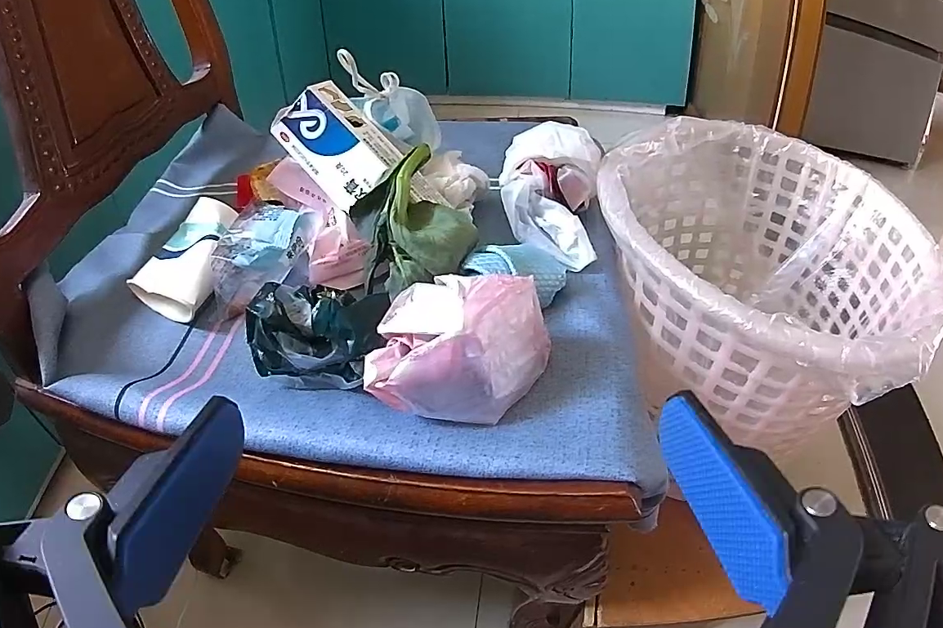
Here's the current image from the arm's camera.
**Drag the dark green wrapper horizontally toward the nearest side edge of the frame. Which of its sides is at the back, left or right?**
Right

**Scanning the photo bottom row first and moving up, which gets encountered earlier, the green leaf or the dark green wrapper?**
The dark green wrapper

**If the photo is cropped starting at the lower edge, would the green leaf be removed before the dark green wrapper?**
No

